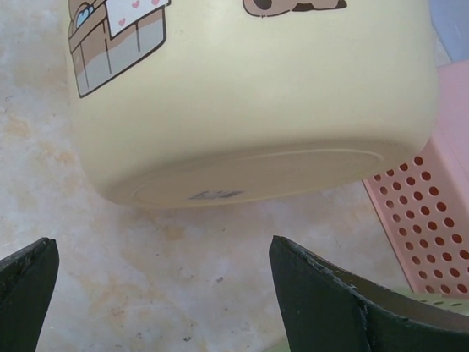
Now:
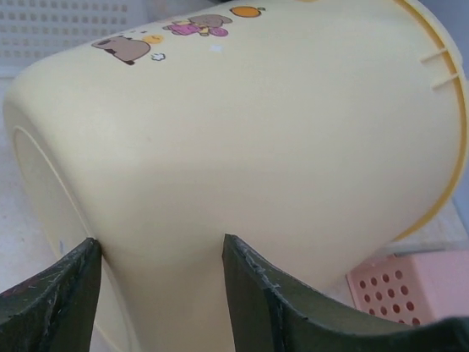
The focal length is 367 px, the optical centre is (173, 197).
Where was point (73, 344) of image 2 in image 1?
on the gripper
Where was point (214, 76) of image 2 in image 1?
out of view
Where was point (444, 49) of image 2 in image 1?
out of view
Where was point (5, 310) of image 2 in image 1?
on the gripper
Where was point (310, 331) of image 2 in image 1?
on the gripper
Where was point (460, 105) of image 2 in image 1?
out of view
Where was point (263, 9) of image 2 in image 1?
out of view
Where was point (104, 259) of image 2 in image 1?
moved
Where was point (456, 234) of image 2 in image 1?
[439, 59]
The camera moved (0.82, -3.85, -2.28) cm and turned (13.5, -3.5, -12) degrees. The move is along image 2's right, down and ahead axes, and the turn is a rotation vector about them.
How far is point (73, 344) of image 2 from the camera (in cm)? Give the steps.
Match in image 1: it moves with the camera, so can't triangulate
Depth ≈ 10.4 cm
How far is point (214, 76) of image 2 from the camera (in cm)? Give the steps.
Match in image 1: out of view, so can't triangulate
Depth ≈ 16.3 cm
